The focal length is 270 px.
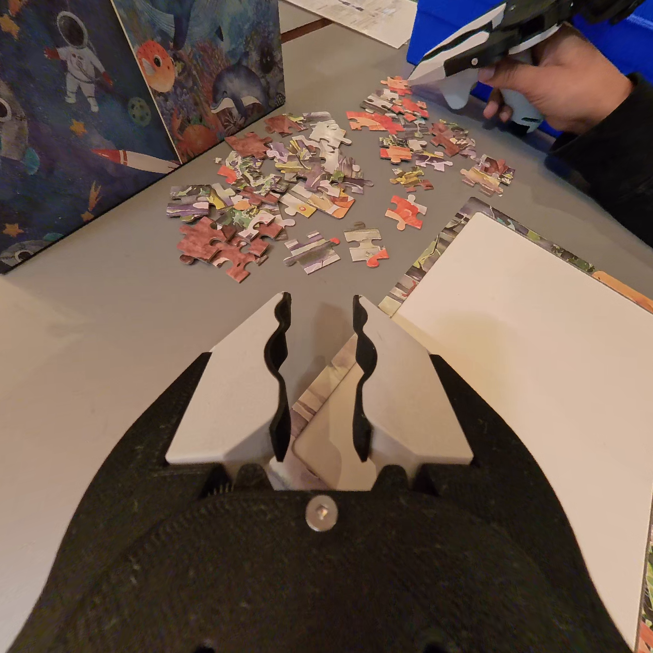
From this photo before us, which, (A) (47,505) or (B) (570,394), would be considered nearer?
(A) (47,505)

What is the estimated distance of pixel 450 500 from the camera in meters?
0.056

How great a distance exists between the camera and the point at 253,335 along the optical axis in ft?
0.336

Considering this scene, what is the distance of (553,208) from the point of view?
11.15 inches

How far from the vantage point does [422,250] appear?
0.762 feet

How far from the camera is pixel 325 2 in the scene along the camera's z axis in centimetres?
45.1

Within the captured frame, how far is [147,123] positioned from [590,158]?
0.407 metres

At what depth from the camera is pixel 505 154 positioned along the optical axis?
31.8 centimetres

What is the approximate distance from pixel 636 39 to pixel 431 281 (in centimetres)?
33.0

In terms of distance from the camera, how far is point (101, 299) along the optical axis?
0.576 feet

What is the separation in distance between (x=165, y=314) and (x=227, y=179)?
136 millimetres

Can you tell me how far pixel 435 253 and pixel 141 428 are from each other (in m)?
0.232

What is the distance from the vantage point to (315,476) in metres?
0.147

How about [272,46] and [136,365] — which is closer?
[136,365]

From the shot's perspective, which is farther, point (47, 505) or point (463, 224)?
point (463, 224)

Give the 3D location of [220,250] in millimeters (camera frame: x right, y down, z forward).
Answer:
(-78, -56, 203)

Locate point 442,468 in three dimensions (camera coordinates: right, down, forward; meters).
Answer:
(0.026, 0.032, 0.062)
